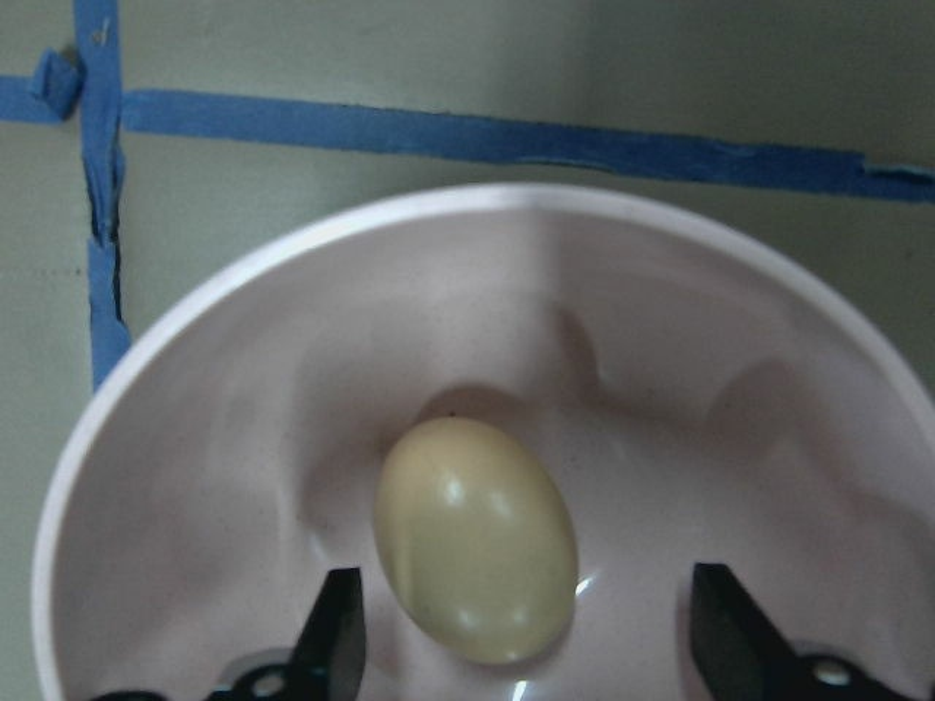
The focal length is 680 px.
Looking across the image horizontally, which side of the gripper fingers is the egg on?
Left
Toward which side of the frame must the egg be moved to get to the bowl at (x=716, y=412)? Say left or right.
Right
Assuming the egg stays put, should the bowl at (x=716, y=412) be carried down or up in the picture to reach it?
Down
